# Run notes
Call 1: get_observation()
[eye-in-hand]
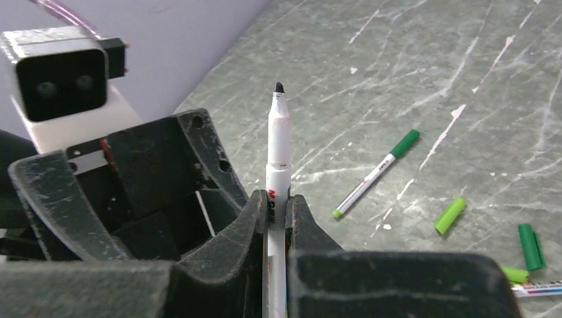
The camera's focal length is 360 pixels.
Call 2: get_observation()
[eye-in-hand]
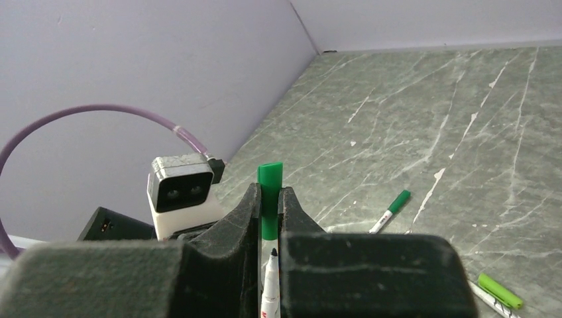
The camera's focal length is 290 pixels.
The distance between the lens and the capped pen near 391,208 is forty-three centimetres.
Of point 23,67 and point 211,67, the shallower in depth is point 23,67.
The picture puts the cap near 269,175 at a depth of fourteen centimetres.
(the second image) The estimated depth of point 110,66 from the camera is fifty-nine centimetres.
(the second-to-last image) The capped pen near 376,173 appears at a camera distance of forty-two centimetres.
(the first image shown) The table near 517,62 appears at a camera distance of forty-one centimetres.
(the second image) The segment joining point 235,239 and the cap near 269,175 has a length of six centimetres.
